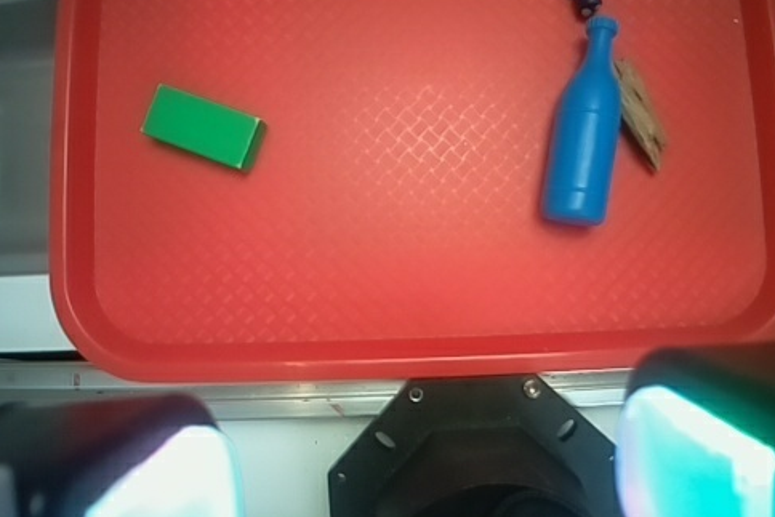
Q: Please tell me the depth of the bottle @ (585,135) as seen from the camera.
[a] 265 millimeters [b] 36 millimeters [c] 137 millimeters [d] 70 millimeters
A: [a] 265 millimeters
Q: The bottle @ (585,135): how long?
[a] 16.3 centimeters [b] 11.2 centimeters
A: [b] 11.2 centimeters
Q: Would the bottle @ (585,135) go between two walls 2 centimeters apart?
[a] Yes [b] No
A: [b] No
